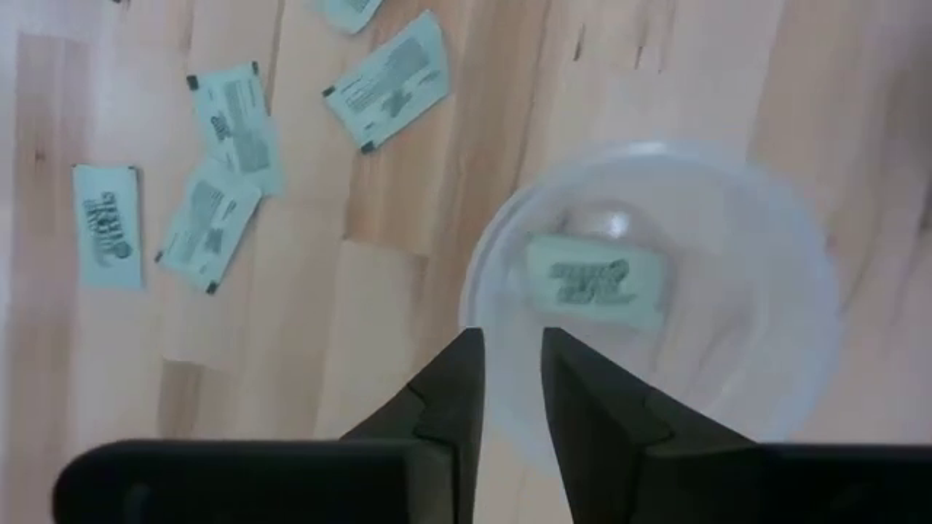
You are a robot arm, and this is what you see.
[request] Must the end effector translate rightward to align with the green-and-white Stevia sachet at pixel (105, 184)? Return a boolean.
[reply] false
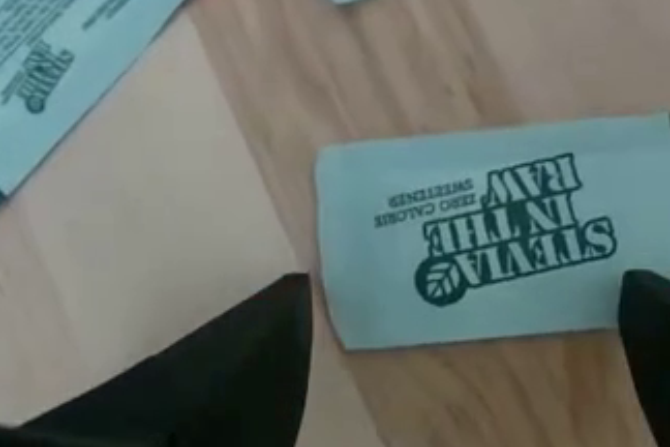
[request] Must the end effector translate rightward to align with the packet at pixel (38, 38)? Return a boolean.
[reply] false
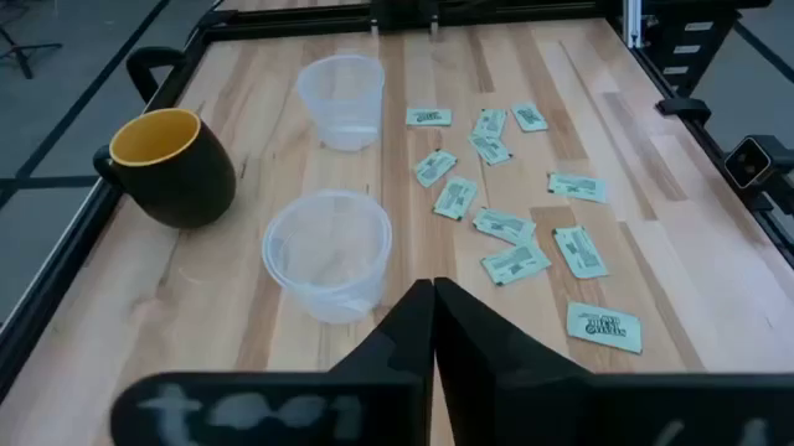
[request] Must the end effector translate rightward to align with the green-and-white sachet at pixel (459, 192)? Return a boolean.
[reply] true
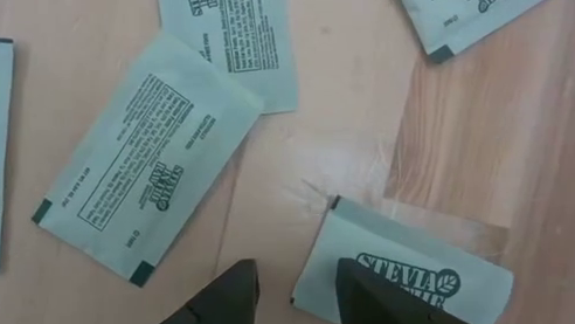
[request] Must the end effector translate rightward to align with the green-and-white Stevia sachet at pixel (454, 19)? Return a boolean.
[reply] true
